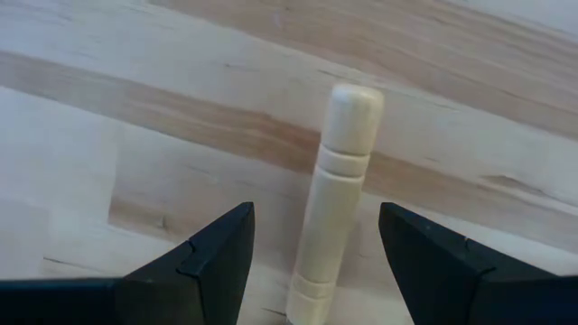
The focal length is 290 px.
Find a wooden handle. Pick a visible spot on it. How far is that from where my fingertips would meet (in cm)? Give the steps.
Where the fingertips would meet: pixel (323, 213), depth ≈ 10.9 cm
Wooden handle: pixel (356, 104), depth ≈ 8.6 cm
Forward = object depth - fingertip depth = 8.6 - 10.9 = -2.3 cm
Right of the fingertips ≈ 0.8 cm
Down from the fingertips ≈ -3.6 cm
Total distance = sqrt(forward^2 + right^2 + down^2) = sqrt((-2.3)^2 + 0.8^2 + (-3.6)^2) = 4.3 cm
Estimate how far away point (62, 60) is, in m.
0.098
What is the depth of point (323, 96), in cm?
10.2
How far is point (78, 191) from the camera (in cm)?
10.8
